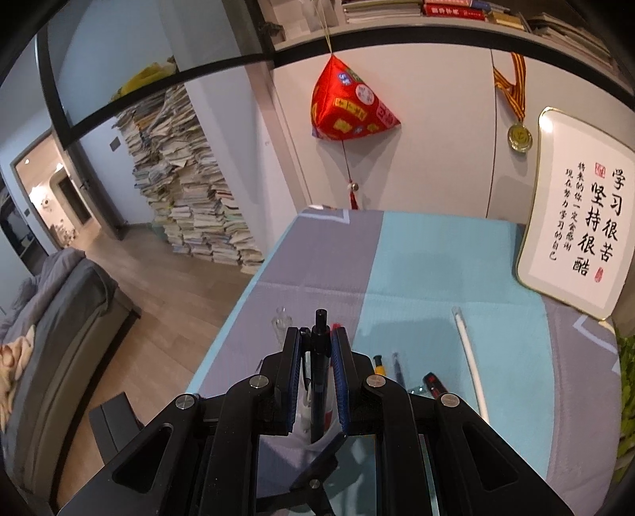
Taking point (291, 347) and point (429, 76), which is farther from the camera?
point (429, 76)

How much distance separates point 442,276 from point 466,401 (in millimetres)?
165

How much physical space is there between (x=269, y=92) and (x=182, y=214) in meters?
0.911

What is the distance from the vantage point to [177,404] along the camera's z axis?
60 millimetres

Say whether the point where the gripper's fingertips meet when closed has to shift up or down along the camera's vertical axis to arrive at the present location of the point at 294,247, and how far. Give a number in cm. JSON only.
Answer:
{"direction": "up", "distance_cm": 7.6}

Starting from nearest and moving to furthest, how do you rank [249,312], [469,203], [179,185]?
[249,312] → [469,203] → [179,185]

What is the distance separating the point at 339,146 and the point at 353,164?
6.0 cm

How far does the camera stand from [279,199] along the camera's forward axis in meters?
0.699

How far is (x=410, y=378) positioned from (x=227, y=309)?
0.985 metres

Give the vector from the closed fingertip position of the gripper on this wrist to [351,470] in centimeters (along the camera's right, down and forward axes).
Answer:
(3.1, 14.8, 3.9)

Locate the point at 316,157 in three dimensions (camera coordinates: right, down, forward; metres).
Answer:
(0.003, -0.306, 0.614)

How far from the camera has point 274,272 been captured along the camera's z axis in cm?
37.5

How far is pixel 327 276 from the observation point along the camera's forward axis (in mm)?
345

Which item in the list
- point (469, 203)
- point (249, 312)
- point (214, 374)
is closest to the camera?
point (214, 374)

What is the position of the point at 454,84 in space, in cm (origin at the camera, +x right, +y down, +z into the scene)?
(28.6, -38.4, 33.2)

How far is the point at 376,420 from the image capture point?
0.064 m

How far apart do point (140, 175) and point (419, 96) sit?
4.543 ft

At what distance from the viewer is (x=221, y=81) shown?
445 millimetres

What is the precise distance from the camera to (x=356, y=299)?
0.306m

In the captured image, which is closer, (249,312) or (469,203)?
(249,312)

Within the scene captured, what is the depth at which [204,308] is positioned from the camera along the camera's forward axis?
1.103 m

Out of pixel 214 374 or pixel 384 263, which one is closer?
pixel 214 374

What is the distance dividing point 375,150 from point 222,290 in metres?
0.960

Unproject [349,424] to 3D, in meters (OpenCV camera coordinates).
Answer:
(0.010, 0.047, 0.064)

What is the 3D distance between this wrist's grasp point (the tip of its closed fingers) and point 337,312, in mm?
171

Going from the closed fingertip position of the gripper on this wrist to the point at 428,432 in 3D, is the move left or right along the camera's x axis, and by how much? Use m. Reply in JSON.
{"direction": "right", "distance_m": 0.035}

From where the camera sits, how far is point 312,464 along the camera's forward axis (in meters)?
0.128
